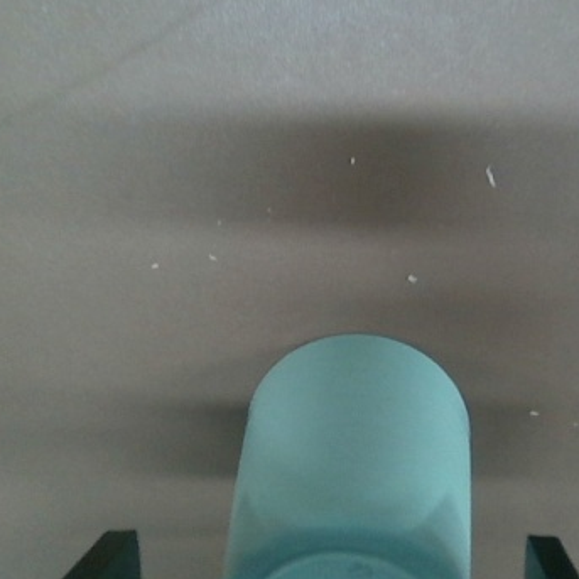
- pixel of the cup: (x=353, y=532)
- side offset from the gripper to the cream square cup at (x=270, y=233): Cream square cup not visible
